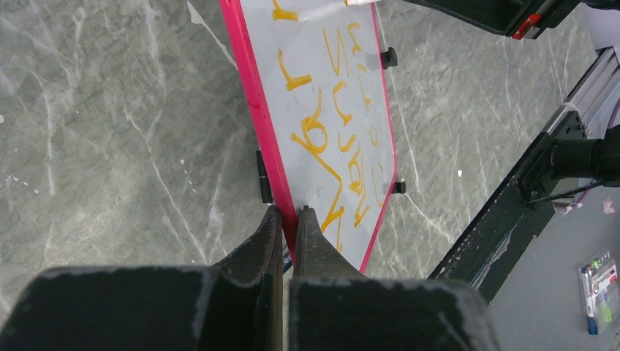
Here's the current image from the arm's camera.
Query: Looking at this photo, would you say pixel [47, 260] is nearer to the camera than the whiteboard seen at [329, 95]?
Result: no
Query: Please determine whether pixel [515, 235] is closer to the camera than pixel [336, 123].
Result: no
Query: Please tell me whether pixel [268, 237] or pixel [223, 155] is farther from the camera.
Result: pixel [223, 155]
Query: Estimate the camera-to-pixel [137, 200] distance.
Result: 27.9 cm
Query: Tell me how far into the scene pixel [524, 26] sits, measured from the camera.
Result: 22.0 cm
